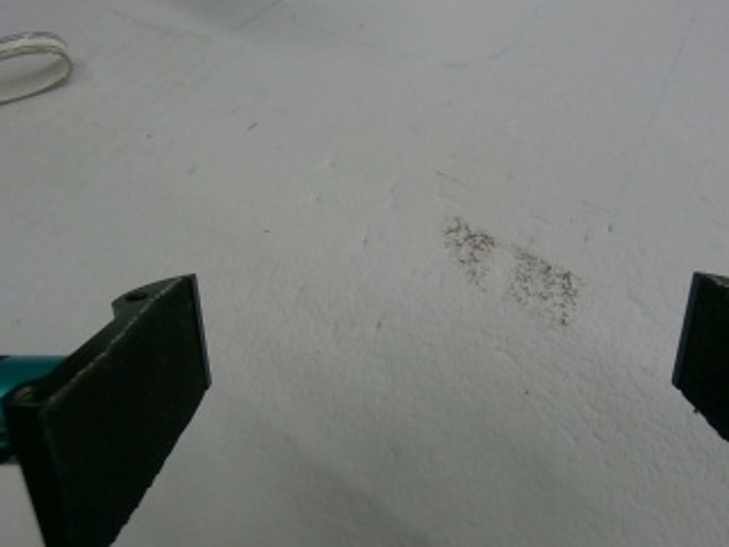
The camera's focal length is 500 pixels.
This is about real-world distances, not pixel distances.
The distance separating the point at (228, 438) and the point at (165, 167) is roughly 11.7 cm.
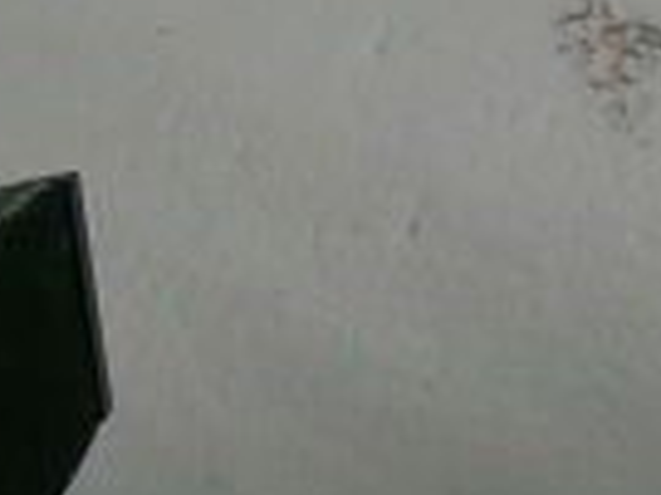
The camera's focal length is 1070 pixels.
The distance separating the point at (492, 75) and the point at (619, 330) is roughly 4.7 cm.
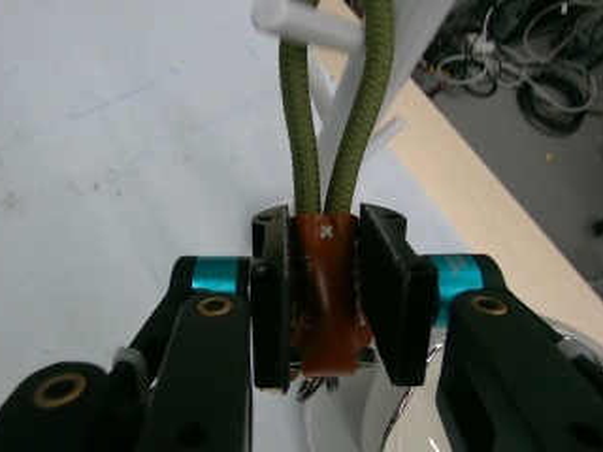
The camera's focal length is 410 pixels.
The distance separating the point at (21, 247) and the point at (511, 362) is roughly 29.0 cm.
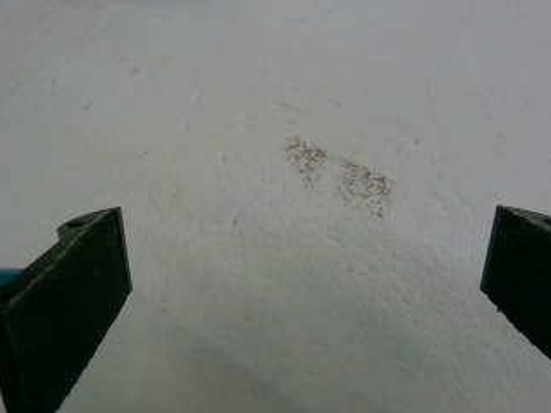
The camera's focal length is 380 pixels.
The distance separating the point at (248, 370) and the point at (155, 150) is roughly 10.4 cm.
